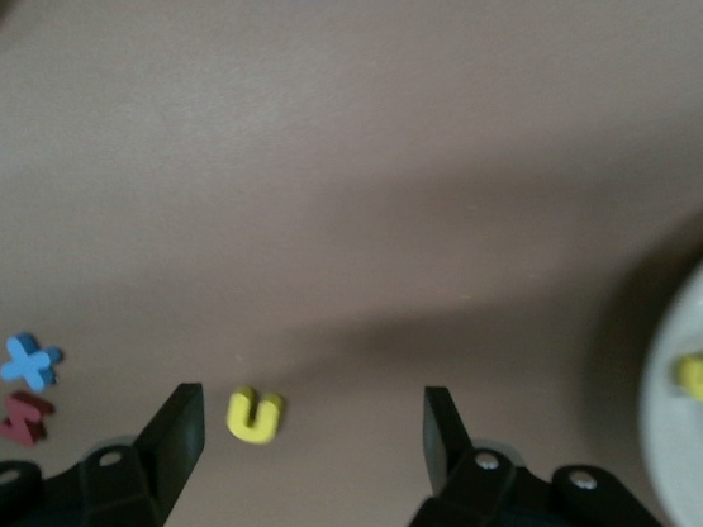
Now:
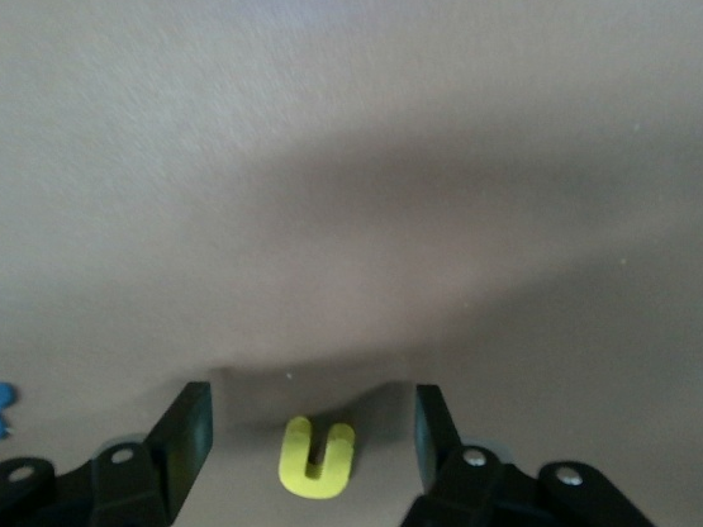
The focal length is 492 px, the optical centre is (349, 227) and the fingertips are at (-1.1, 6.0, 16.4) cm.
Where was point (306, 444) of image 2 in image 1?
[247, 404]
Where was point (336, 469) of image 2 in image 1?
[265, 422]
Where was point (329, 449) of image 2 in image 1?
[262, 408]
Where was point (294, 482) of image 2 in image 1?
[237, 429]
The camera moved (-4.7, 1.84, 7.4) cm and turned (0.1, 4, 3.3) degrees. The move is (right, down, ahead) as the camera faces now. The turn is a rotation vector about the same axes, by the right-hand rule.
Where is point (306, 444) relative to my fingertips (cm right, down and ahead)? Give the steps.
Match in image 1: (247, 404)
Lens distortion: small
Corrected for the turn = (247, 404) rotated by (-0.1, -4, -3.3) degrees = (221, 415)
Shift in x = 221 - 306 = -85 px
Pixels from centre = 221 - 349 = -128 px
Depth = (focal length × move right - pixels from centre × move ahead) / shift = (492 × (-4.7) - (-128) × 7.4) / (-85) = (-2312.4 - (-947.2)) / (-85) = -1365.2 / (-85) = 16.1 cm
Right of the camera = (x - centre x) × depth / focal length = (306 - 349) × 16.1 / 492 = -1.4 cm
Down from the camera = (y - centre y) × depth / focal length = (444 - 227) × 16.1 / 492 = 7.1 cm
Offset = (right, down, depth) - fingertips = (-1.4, 7.1, 16.1) - (-1.1, 6.0, 16.4) = (-0.3, 1.1, -0.3) cm
Between the fingers? maybe
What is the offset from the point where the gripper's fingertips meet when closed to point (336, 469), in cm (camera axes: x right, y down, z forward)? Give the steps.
Match in image 1: (265, 422)
Lens distortion: small
Corrected for the turn = (265, 422) rotated by (-0.1, -4, -3.3) degrees = (241, 431)
Shift in x = 241 - 336 = -95 px
Pixels from centre = 241 - 349 = -108 px
Depth = (focal length × move right - pixels from centre × move ahead) / shift = (492 × (-4.7) - (-108) × 7.4) / (-95) = (-2312.4 - (-799.2)) / (-95) = -1513.2 / (-95) = 15.9 cm
Right of the camera = (x - centre x) × depth / focal length = (336 - 349) × 15.9 / 492 = -0.4 cm
Down from the camera = (y - centre y) × depth / focal length = (469 - 227) × 15.9 / 492 = 7.8 cm
Offset = (right, down, depth) - fingertips = (-0.4, 7.8, 15.9) - (-1.1, 6.0, 16.4) = (0.7, 1.8, -0.5) cm
Between the fingers? no
